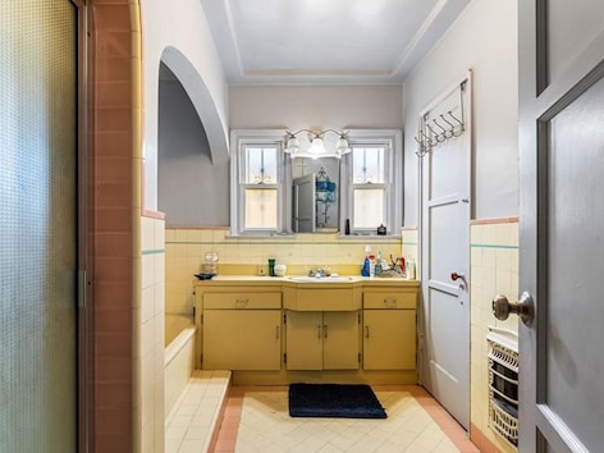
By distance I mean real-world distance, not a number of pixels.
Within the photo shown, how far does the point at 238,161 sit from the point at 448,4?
1.88 m

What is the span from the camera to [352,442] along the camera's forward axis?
203cm

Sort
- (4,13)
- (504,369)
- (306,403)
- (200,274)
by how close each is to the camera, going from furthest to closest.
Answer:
(200,274) > (306,403) > (504,369) > (4,13)

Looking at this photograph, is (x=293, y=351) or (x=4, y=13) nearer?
(x=4, y=13)

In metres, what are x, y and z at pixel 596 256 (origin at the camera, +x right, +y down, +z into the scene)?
(0.45, 0.05, 0.58)

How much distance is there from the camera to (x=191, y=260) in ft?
10.2

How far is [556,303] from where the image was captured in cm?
70

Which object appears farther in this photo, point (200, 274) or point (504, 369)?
point (200, 274)

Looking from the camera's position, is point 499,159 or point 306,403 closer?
point 499,159

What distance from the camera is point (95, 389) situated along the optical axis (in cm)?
105

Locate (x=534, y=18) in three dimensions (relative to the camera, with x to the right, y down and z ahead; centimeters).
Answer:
(48, -43, 80)

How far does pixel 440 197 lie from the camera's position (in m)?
2.58

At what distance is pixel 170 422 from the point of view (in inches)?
74.7

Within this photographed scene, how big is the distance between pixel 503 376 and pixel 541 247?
1.32 meters

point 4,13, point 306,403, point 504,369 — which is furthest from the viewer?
point 306,403

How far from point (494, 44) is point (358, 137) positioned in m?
1.38

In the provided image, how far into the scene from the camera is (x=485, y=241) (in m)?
2.02

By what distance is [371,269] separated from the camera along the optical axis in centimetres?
320

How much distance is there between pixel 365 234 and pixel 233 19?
6.59ft

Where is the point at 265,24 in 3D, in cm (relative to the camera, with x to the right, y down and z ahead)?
(-26, -134, 239)

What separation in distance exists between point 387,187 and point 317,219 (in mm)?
691

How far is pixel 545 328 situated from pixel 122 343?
3.70 ft

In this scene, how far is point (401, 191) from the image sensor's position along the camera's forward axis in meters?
3.30
